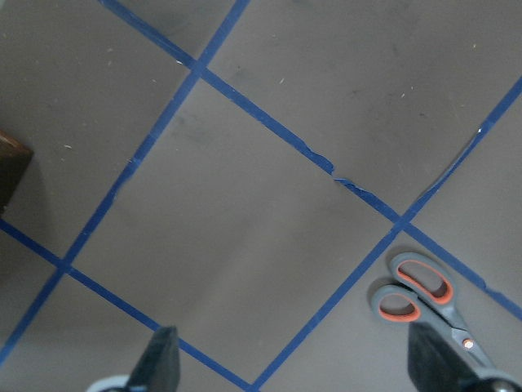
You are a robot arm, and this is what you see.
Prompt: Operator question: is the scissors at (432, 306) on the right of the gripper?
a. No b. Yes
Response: b. Yes

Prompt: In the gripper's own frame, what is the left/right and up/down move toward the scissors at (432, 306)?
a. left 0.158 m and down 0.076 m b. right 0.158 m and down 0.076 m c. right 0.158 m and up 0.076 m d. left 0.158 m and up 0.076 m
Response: b. right 0.158 m and down 0.076 m

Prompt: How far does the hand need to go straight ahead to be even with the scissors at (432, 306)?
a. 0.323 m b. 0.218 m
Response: b. 0.218 m

